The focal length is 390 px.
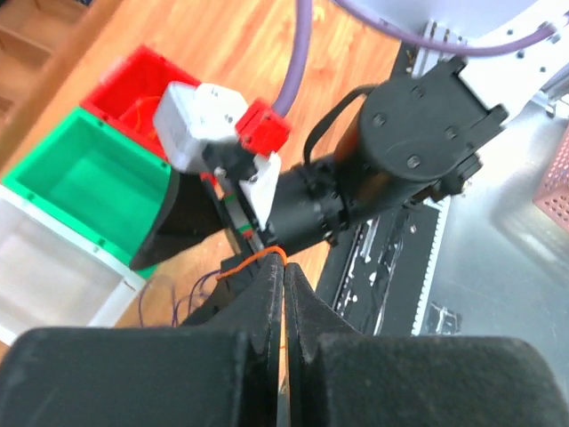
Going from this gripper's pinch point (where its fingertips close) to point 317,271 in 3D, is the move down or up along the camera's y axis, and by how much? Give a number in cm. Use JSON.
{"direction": "down", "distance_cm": 6.3}

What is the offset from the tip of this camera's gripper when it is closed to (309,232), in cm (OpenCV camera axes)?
(1.7, -0.8, 10.2)

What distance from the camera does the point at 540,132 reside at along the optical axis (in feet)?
2.447

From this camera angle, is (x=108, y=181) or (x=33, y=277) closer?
(x=33, y=277)

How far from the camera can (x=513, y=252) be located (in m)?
0.638

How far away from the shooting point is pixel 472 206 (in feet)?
2.122

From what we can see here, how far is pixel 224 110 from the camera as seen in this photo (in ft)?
0.613

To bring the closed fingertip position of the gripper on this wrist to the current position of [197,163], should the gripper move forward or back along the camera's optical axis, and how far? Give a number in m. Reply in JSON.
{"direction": "forward", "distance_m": 0.032}

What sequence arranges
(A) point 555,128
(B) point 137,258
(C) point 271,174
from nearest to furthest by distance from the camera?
(C) point 271,174 < (B) point 137,258 < (A) point 555,128

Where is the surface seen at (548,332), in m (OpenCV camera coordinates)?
(0.424, 0.191, 0.607)

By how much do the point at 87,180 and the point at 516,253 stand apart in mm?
672

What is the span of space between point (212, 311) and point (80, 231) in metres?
0.248

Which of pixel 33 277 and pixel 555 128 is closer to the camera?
pixel 33 277

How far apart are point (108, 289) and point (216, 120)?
36.9 centimetres

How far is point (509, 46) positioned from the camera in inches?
10.07

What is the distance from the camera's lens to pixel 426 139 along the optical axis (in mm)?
192

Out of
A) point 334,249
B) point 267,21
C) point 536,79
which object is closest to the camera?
point 536,79

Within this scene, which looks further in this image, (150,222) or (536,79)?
(150,222)

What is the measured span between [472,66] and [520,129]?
22.89 inches

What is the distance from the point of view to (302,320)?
8.5 cm

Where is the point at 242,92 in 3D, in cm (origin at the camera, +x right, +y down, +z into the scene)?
(-6.7, -18.8, 60.3)

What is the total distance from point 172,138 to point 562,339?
69.9 centimetres

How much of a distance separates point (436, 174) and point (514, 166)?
2.042 feet

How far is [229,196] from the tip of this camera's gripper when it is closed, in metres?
0.085

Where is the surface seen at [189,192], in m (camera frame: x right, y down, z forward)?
(-0.066, -0.014, 0.267)

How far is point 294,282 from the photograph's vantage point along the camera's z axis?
11.4 cm

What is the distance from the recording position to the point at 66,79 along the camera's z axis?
0.534m
